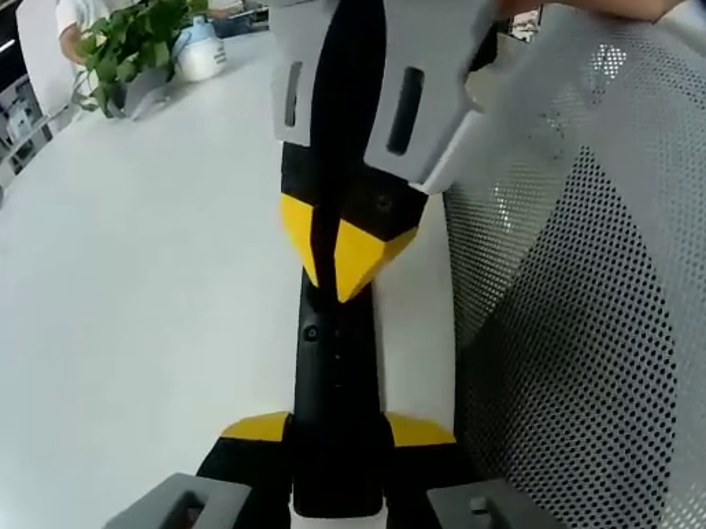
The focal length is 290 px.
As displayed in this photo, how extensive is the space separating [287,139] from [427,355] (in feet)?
0.397

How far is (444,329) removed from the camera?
0.488ft

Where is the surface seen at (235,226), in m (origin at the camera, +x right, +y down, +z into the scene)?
(-0.085, -0.028, 0.196)

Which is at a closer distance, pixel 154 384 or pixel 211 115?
pixel 154 384

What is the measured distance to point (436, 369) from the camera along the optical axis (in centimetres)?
13.5

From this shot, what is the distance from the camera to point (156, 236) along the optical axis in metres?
0.192

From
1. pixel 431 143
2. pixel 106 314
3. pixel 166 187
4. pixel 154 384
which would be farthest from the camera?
pixel 166 187

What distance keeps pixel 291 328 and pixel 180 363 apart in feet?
0.224

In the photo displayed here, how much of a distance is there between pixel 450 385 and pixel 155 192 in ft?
0.955

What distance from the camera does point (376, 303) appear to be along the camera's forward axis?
0.158 metres

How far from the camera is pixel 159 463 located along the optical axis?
97 mm

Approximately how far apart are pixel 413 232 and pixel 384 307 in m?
0.060

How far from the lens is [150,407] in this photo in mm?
116

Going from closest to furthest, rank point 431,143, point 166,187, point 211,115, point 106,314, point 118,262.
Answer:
point 431,143 < point 106,314 < point 118,262 < point 166,187 < point 211,115

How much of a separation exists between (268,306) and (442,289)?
0.101m

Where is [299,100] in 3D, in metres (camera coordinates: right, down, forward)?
(-0.019, -0.061, 0.094)

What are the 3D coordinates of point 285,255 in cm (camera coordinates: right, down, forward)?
(-4.2, -0.6, 17.9)

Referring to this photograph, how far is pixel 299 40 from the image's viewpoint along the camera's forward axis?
0.265ft

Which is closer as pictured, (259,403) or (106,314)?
(259,403)

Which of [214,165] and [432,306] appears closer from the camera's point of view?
[432,306]

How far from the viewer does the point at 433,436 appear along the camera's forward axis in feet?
0.267

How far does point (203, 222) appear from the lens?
199mm

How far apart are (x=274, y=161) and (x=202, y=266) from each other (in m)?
0.123
